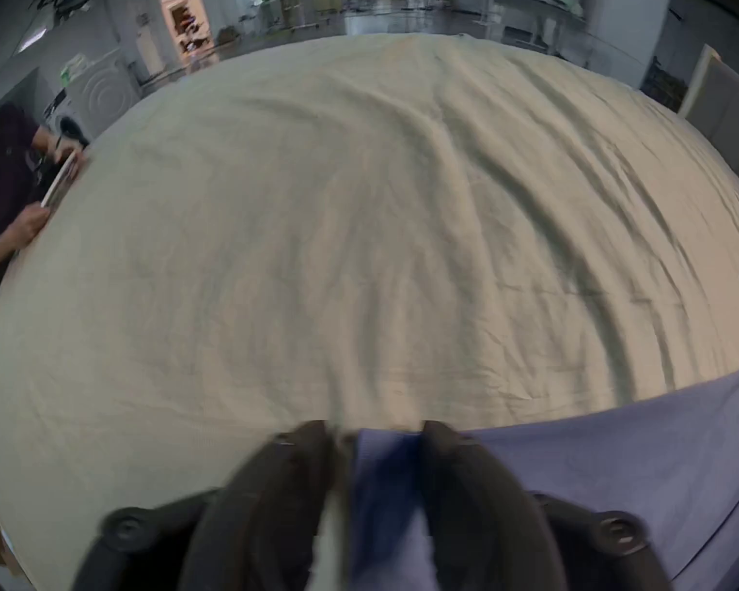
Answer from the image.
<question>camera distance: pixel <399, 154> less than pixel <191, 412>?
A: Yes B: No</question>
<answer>B</answer>
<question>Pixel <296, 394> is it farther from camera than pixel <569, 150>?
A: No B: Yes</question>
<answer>A</answer>
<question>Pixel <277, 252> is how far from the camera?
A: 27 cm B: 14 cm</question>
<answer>B</answer>
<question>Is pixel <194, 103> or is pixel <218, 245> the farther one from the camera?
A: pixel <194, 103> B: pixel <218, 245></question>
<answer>A</answer>
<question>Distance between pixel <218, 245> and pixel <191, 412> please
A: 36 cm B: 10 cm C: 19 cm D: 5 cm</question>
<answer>B</answer>
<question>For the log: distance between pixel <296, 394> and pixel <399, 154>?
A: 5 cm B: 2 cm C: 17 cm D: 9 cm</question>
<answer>C</answer>
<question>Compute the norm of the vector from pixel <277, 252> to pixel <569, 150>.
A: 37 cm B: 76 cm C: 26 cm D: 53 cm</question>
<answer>C</answer>
